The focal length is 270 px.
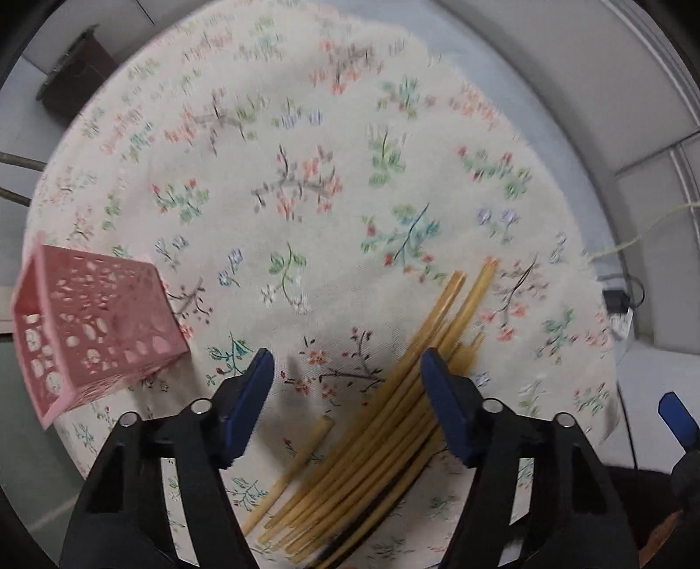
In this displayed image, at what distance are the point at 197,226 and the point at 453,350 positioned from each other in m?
0.185

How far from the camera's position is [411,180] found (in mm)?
157

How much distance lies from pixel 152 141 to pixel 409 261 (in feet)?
0.748

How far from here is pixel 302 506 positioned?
14.9cm

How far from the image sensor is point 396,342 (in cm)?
15.5

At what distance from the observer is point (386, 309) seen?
0.155m

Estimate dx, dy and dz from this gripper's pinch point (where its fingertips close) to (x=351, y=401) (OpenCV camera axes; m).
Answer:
(0.001, 0.036, 0.024)

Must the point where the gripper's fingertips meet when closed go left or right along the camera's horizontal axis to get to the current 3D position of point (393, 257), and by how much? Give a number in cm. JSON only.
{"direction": "right", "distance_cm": 2.5}

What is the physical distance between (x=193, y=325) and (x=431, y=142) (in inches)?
7.95

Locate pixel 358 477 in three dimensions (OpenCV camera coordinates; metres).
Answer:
(0.006, 0.128, 0.148)

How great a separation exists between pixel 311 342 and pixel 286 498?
0.428ft

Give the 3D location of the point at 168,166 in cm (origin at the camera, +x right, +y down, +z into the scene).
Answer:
(-14.0, -9.2, 15.8)

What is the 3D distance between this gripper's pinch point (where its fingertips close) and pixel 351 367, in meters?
0.028

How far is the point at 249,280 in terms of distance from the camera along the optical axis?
0.158 meters

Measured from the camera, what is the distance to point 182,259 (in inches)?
6.31

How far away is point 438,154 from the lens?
0.157 m

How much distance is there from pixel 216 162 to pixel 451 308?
0.185 metres

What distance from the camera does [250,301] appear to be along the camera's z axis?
0.157 meters

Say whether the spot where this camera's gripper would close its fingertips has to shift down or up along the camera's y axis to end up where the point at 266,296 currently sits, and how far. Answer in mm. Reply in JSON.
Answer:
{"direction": "up", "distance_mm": 28}

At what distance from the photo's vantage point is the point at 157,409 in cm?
15.7

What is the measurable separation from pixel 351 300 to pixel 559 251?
155 mm

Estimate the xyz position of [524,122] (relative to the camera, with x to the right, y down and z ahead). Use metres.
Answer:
(0.141, -0.132, 0.154)
